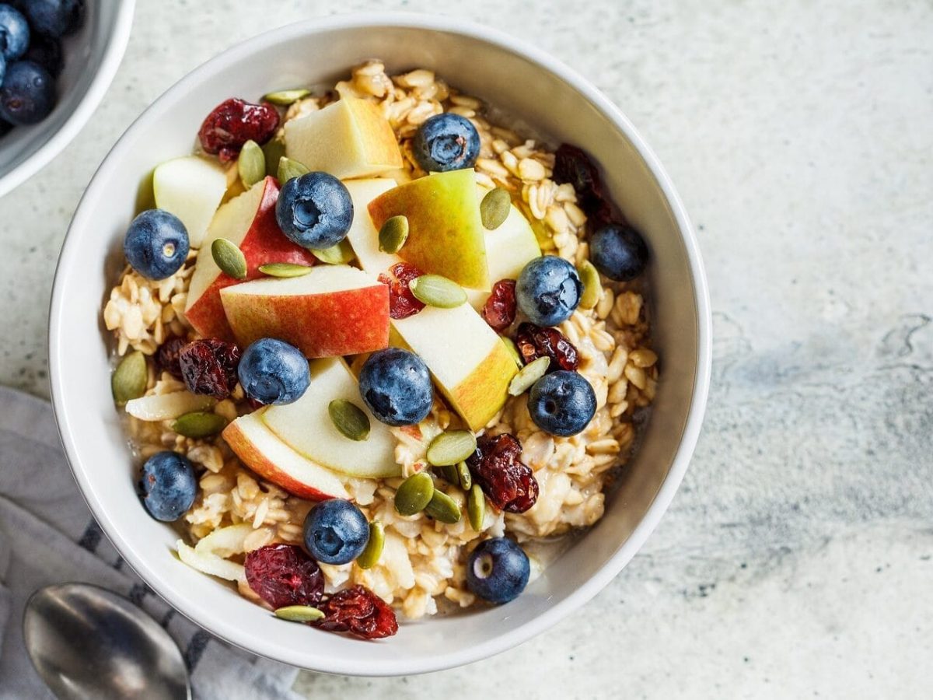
1. What is the true length of the apple slice @ 313,312, not its size in pixels? Report lengths in centimeters.
~3.3 cm
2. Test: the white ceramic bowl @ 502,89 width greater than 6 cm?
yes
3. What's the minimum gripper opening that fits around the dried cranberry @ 358,614? Report lengths in centimeters.
~1.0 cm
4. Length of the red-skinned apple slice @ 253,246? Report lengths in centimeters.
~3.4 cm
5. How far is the white ceramic bowl @ 502,89 from where the picture was taken? Report lengths in centimeters.
~32.1 cm
6. Guess how far the blueberry @ 396,386 is from the lens. Report lengths in centimeters.
~28.6 cm
